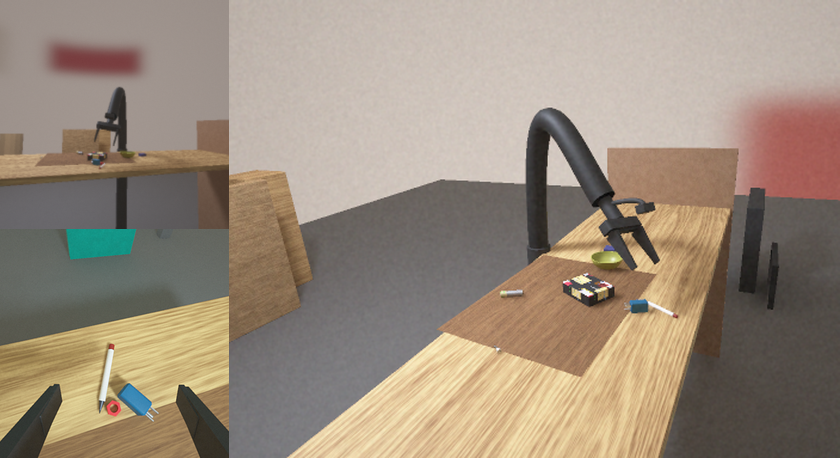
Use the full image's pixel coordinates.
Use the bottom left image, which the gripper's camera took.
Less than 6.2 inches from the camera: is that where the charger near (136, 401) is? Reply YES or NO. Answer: NO
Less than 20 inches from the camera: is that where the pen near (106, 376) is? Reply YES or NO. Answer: YES
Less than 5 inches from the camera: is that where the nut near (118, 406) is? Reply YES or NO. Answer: NO
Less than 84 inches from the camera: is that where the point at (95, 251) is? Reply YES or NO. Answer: YES
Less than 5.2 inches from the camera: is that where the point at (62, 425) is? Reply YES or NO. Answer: NO
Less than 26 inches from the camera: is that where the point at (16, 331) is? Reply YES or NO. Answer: NO
